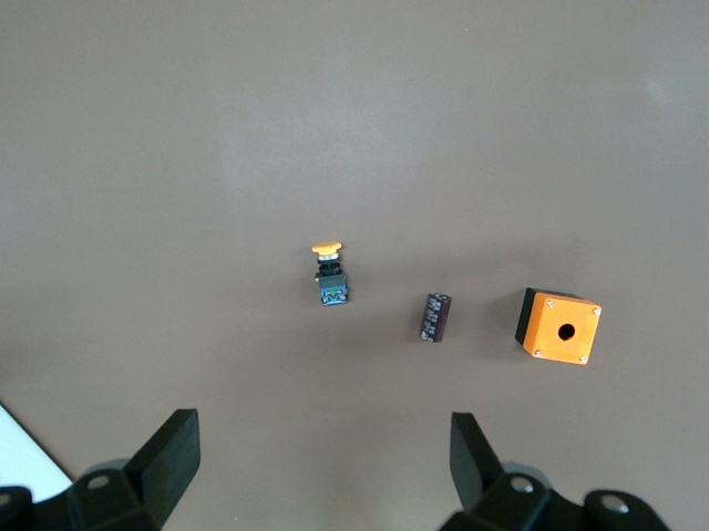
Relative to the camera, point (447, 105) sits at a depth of 54 centimetres.
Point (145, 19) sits 53 centimetres from the camera.
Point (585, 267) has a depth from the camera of 58 centimetres.
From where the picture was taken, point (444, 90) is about 54 centimetres away.
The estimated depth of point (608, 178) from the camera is 56 centimetres.
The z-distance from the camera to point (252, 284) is 58 centimetres.
